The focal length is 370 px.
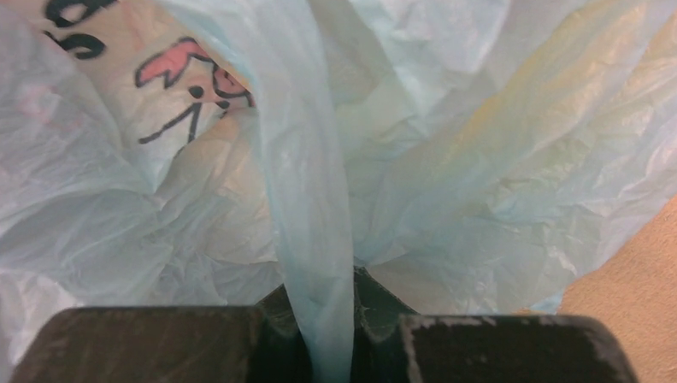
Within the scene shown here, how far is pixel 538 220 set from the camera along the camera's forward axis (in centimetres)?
15.0

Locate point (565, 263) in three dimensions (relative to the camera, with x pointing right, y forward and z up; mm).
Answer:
(92, 150, -29)

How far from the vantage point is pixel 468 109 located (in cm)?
14.1

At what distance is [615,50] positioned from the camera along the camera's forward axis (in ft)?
0.46

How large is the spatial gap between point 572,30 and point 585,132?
4.0cm

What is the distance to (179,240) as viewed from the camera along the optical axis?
148 mm

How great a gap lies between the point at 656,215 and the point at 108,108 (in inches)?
8.23

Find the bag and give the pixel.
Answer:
(320, 264)

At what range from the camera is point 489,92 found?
0.460 ft

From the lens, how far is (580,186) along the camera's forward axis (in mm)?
148

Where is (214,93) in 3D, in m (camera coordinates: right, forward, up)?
(-0.048, 0.144, 0.038)

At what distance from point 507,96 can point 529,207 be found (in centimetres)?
4.5

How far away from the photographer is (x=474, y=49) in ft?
0.44

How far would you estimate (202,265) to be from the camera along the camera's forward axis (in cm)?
14.9

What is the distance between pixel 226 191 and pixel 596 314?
162 mm
